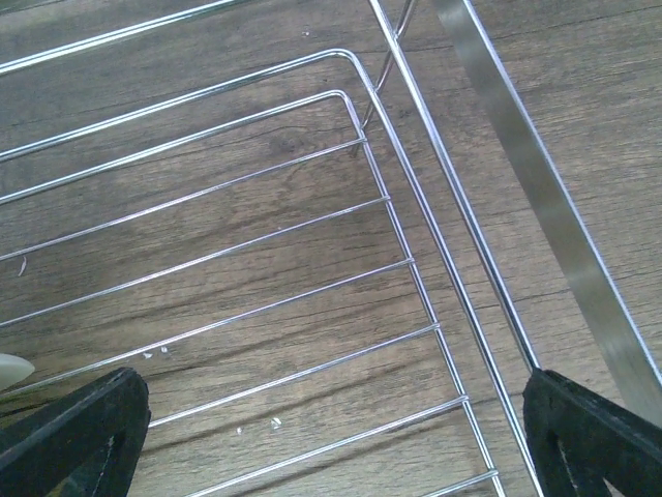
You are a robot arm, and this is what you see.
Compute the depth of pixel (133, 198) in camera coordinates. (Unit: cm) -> 21.3 centimetres
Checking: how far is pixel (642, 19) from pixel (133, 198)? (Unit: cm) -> 29.8 centimetres
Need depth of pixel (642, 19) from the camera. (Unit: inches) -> 8.9 inches
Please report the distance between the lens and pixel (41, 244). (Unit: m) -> 0.207 metres
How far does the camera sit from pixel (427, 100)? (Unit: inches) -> 8.6 inches
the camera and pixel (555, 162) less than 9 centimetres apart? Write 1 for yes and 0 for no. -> 0
